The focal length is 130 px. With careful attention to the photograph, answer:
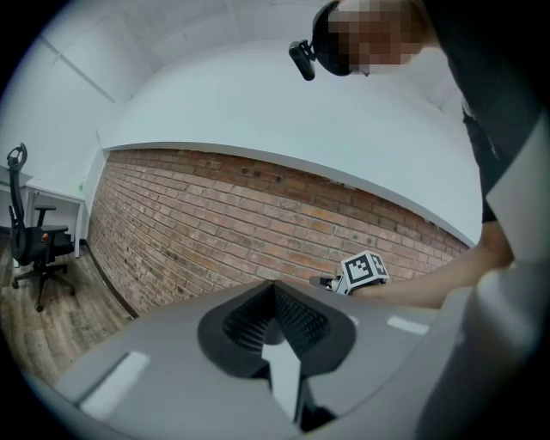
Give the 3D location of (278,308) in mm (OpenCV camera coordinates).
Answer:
(4, 74, 95)

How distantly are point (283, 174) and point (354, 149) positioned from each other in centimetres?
35.4

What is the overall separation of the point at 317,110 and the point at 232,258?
843 millimetres

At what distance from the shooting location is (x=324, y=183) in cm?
61.4

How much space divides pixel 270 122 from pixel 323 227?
0.553m

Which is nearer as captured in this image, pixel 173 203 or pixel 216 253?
pixel 216 253

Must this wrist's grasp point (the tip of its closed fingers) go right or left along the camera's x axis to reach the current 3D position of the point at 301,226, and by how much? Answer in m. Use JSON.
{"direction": "right", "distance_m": 0.117}

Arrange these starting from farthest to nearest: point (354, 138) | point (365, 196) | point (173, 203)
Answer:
point (173, 203), point (365, 196), point (354, 138)

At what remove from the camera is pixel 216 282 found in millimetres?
593

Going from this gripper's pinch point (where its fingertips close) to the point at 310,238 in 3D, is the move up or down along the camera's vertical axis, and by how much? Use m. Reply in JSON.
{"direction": "down", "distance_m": 0.034}

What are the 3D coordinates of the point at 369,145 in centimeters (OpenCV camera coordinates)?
(43.5, -34.1, 47.2)

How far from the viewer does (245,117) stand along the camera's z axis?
0.536 metres

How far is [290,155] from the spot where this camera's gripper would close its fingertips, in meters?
0.503

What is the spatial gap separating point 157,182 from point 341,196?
1.155m

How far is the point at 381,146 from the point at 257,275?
86.4cm

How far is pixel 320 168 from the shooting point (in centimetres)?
51.2

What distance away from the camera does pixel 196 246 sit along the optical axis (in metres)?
0.625

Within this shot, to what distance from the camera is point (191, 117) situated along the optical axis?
57.5 centimetres

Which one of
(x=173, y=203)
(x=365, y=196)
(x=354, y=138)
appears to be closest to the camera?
(x=354, y=138)

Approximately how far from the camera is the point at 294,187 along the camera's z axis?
62.5 cm

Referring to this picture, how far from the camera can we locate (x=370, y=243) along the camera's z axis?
0.558 meters

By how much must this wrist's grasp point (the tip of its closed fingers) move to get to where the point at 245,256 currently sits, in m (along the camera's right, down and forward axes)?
(-0.147, 0.123, 0.490)

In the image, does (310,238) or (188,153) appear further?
(188,153)

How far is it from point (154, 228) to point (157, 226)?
37mm

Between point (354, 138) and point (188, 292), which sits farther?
point (188, 292)

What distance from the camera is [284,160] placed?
21.30 inches

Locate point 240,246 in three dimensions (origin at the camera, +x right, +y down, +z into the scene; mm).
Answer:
(-165, 128, 609)
